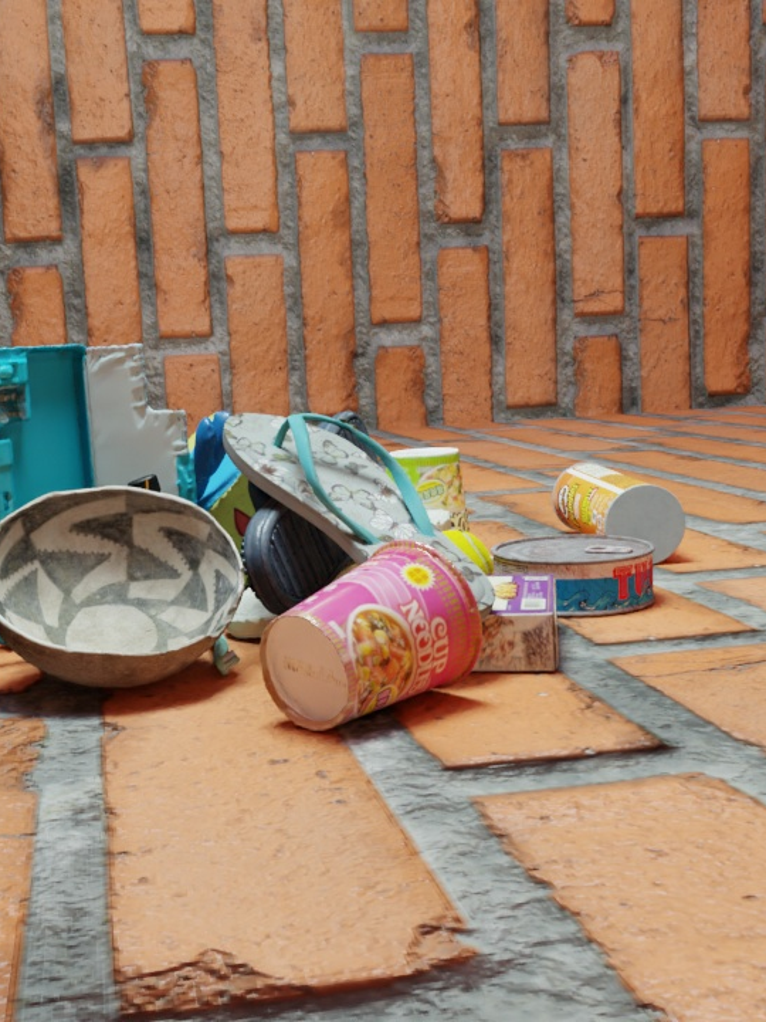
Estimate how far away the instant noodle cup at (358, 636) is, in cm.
77.2
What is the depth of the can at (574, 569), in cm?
105.5
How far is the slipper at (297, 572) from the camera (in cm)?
107.4
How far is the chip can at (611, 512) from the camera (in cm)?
129.4
